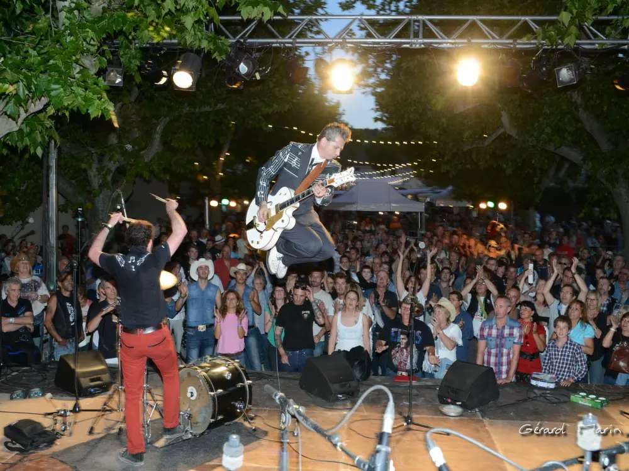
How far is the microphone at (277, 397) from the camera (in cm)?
343.8
